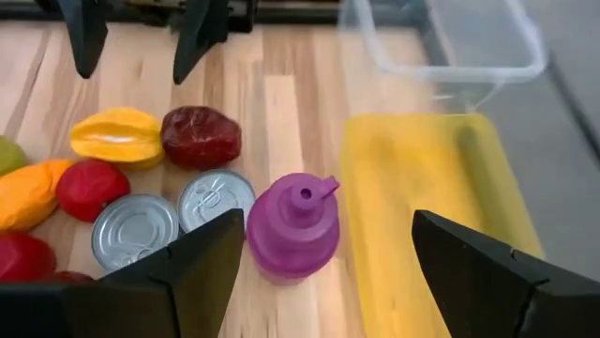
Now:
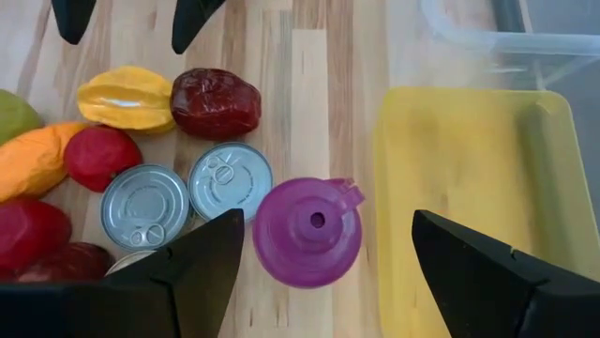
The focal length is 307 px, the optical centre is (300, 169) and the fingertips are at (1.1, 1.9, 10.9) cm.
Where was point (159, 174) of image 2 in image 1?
[149, 201]
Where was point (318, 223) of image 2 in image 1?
[306, 196]
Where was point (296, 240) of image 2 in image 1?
[289, 220]
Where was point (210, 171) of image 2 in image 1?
[198, 196]
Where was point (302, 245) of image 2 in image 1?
[294, 221]
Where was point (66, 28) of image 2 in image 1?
[82, 64]
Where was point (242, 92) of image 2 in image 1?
[225, 125]
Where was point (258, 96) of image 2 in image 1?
[239, 128]
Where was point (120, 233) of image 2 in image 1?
[110, 259]
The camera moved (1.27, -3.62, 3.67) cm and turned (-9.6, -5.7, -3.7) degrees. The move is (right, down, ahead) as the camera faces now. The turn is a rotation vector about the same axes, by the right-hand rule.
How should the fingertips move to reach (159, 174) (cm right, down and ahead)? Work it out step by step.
Match in image 1: (149, 201)
Lens distortion: small
With the camera's turn undone = (149, 201) rotated by (9.6, 5.7, 3.7) degrees = (185, 141)
Shift in y = 141 − 174 = -33 px
Pixels from centre = 141 − 169 = -28 px
Depth = (focal length × move down − pixels from centre × move ahead) / shift = (307 × (-3.62) − (-28) × 3.67) / (-33) = (-1111.34 − (-102.76)) / (-33) = -1008.58 / (-33) = 30.6 cm
Right of the camera = (x − centre x) × depth / focal length = (159 − 300) × 30.6 / 307 = -14.1 cm
Down from the camera = (y − centre y) × depth / focal length = (174 − 169) × 30.6 / 307 = 0.5 cm
From the fingertips = (right, down, depth) − fingertips = (-14.1, 0.5, 30.6) − (1.1, 1.9, 10.9) = (-15.2, -1.4, 19.7) cm
Would the fingertips close on that exact spot? no
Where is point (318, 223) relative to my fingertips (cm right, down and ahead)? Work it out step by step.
Match in image 1: (306, 196)
Lens distortion: small
With the camera's turn undone = (306, 196) rotated by (9.6, 5.7, 3.7) degrees = (337, 146)
Shift in y = 146 − 223 = -77 px
Pixels from centre = 146 − 169 = -23 px
Depth = (focal length × move down − pixels from centre × move ahead) / shift = (307 × (-3.62) − (-23) × 3.67) / (-77) = (-1111.34 − (-84.41)) / (-77) = -1026.93 / (-77) = 13.3 cm
Right of the camera = (x − centre x) × depth / focal length = (318 − 300) × 13.3 / 307 = 0.8 cm
Down from the camera = (y − centre y) × depth / focal length = (223 − 169) × 13.3 / 307 = 2.3 cm
From the fingertips = (right, down, depth) − fingertips = (0.8, 2.3, 13.3) − (1.1, 1.9, 10.9) = (-0.3, 0.4, 2.4) cm
Would the fingertips close on that exact spot? no
